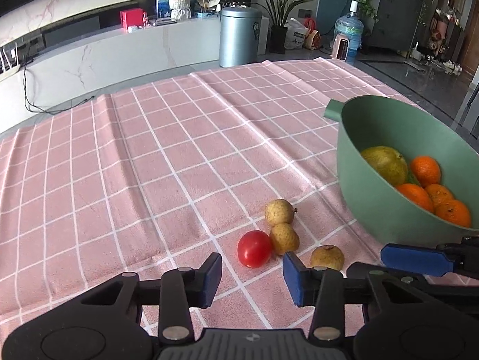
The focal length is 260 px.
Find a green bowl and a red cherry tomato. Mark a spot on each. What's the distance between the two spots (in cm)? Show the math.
Green bowl: at (371, 187), depth ≈ 17.7 cm
Red cherry tomato: at (254, 253), depth ≈ 18.6 cm
Gap in the image plane ≈ 9.9 cm
Depth gap = 18.6 - 17.7 = 0.9 cm
Total distance = √(gap in the image plane² + depth gap²) = √(9.9² + 0.9²) = 9.9 cm
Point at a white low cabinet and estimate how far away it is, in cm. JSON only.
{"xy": [112, 59], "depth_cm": 117.6}
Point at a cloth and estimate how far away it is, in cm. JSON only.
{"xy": [147, 159], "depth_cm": 27.3}
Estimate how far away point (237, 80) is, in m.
0.428
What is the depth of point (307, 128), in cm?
34.0
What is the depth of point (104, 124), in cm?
31.1
